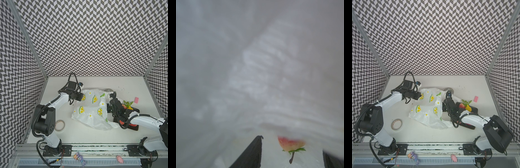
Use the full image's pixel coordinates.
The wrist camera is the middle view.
(1) How far is the point at (320, 152) from me, looking through this camera?
[1] 0.067 m [2] 0.270 m [3] 0.135 m
Solution: 3
(2) How far is the point at (334, 159) from me, looking through this camera?
[1] 0.024 m [2] 0.053 m [3] 0.011 m
Solution: 2
(3) How far is the point at (258, 157) from me, looking through this camera?
[1] 0.233 m [2] 0.085 m [3] 0.141 m
Solution: 2
(4) How far is the point at (250, 162) from me, looking through this camera?
[1] 0.046 m [2] 0.112 m [3] 0.072 m
Solution: 3
(5) How far is the point at (244, 146) from me, looking through this camera?
[1] 0.230 m [2] 0.160 m
Solution: 1
